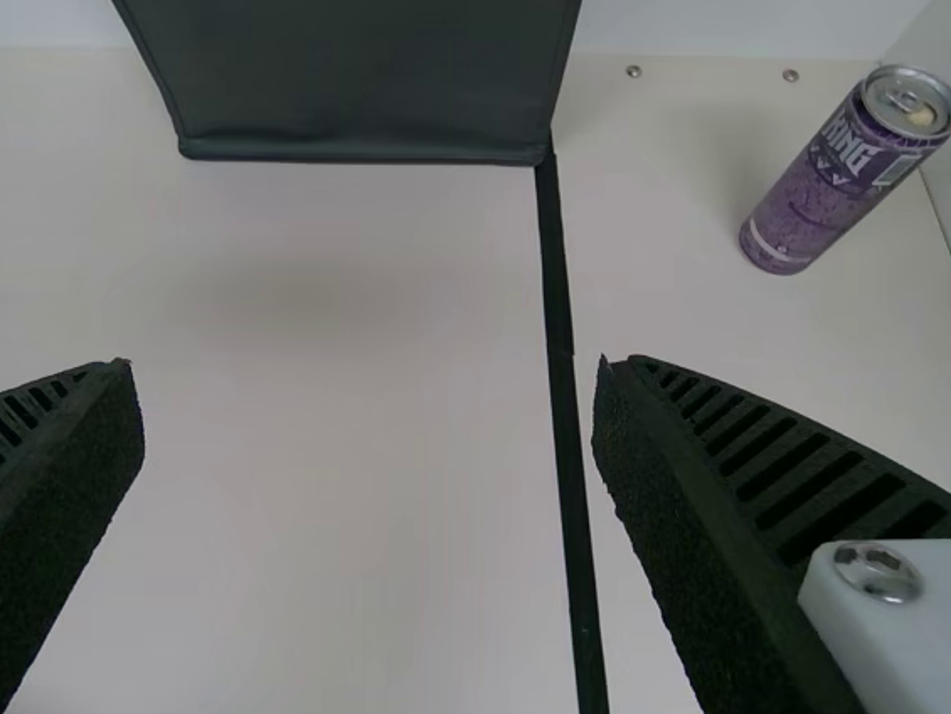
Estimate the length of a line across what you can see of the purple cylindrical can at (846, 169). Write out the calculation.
Actual span ≈ 5.5 cm
Edge pixels: (816, 137), (877, 202)
Span in pixels = √((877 - 816)² + (202 - 137)²) = 89 px
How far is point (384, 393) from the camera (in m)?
0.458
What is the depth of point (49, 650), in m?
0.388
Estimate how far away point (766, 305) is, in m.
0.490
